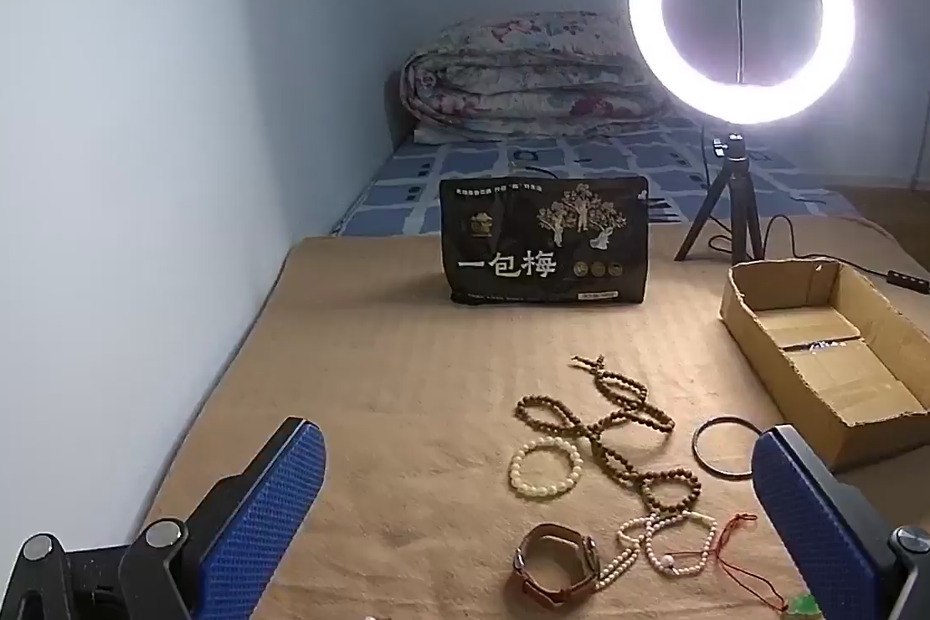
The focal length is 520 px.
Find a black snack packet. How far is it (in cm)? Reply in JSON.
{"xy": [520, 240], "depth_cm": 58.4}
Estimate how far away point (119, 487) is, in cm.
30.8
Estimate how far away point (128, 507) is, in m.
0.31
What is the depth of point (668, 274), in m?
0.66
